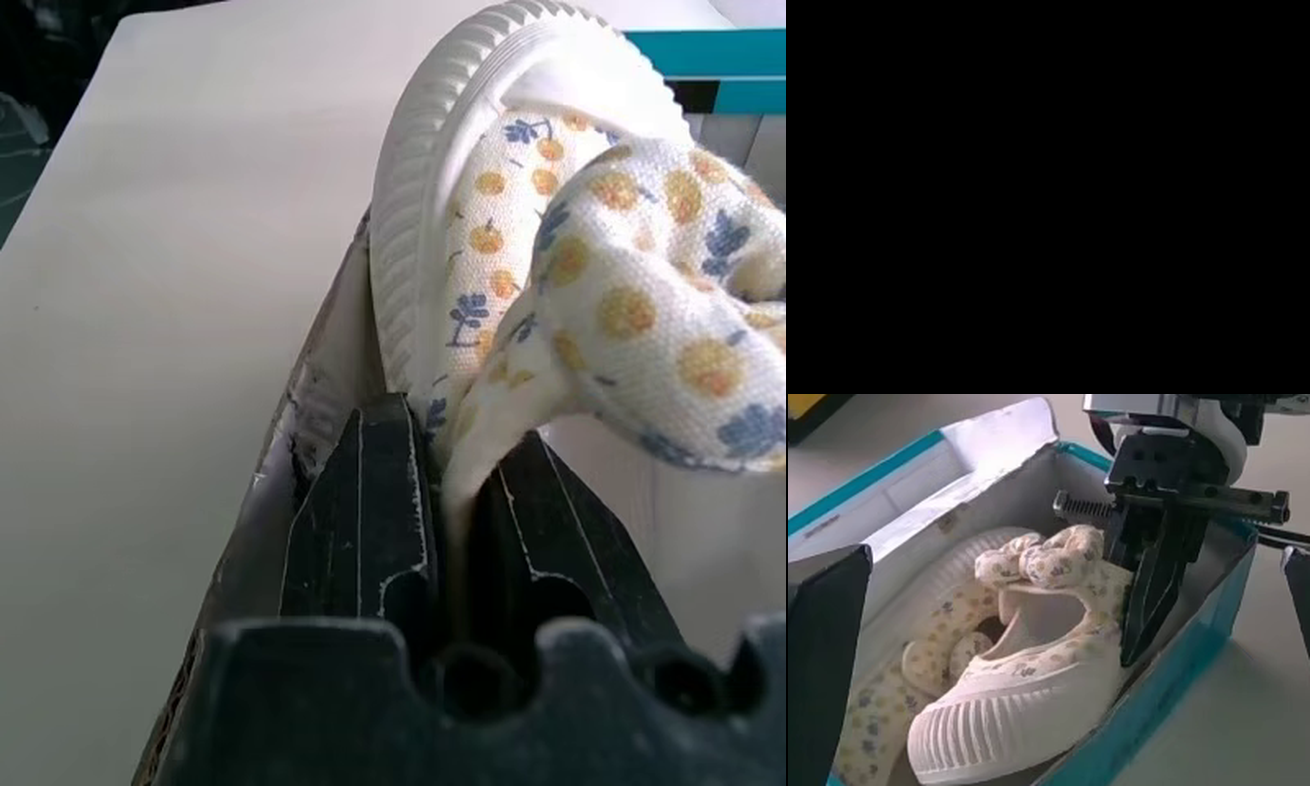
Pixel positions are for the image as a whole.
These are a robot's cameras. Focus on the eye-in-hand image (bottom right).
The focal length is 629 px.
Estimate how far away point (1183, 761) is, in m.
0.287
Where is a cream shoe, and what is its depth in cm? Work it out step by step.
Pixel: (1029, 679)
Opposite edges: (985, 781), (1086, 526)
Size in the image = sqrt((1086 - 985)**2 + (781 - 526)**2) = 274 px
Actual size ~ 10.7 cm
Distance = focal length * actual size / size in the image = 629 * 10.7 / 274 = 24.6 cm
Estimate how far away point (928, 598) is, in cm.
30.1
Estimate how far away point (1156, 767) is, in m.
0.287
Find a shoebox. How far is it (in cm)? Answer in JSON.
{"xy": [1155, 695], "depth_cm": 26.9}
